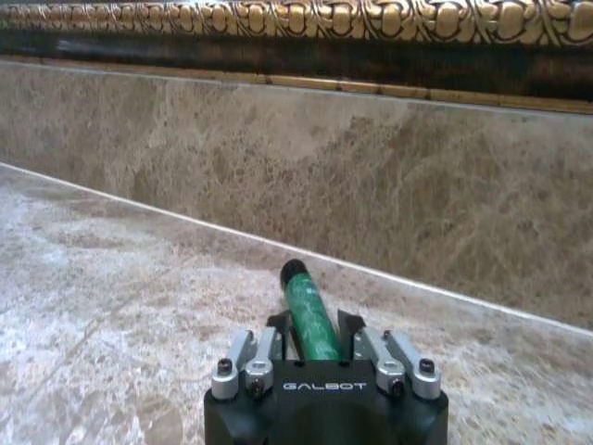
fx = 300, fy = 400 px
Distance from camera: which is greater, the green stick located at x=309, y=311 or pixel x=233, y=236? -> Pixel x=233, y=236 is the farther one.
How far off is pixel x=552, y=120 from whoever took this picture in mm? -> I'd say 215 millimetres.
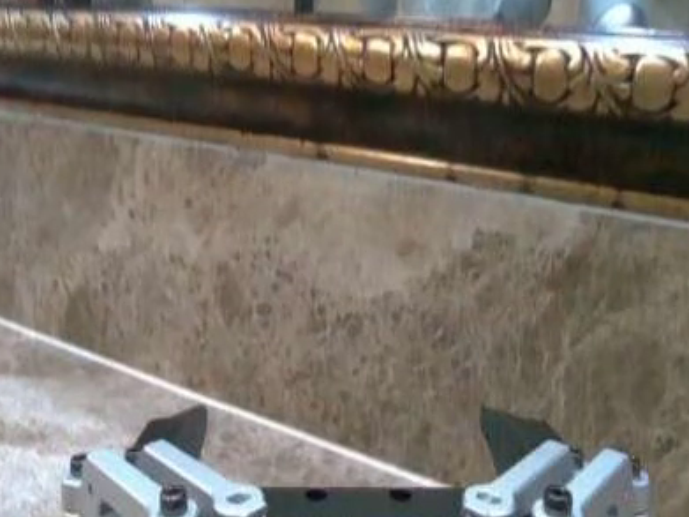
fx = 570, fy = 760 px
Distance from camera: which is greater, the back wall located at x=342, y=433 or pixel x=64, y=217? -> Pixel x=64, y=217 is the farther one.
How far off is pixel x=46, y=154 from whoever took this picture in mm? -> I'd say 387 millimetres.
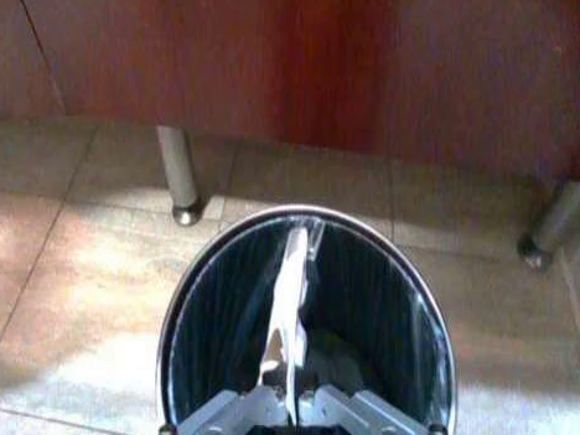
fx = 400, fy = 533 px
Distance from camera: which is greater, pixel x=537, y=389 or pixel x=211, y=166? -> Pixel x=211, y=166 is the farther one.
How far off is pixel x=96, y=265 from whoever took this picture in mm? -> I'd say 667 millimetres.
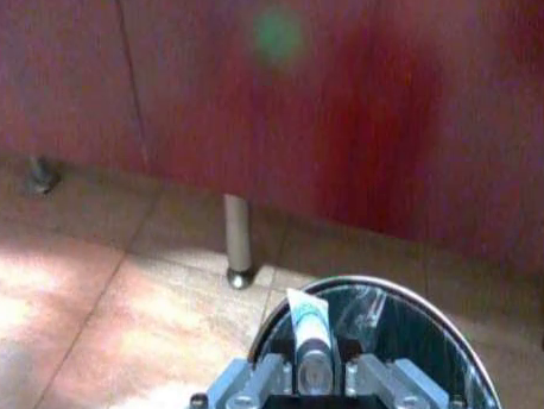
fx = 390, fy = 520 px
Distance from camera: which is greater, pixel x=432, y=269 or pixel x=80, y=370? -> Pixel x=432, y=269 is the farther one.
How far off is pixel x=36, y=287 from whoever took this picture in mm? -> I'd say 750 millimetres.
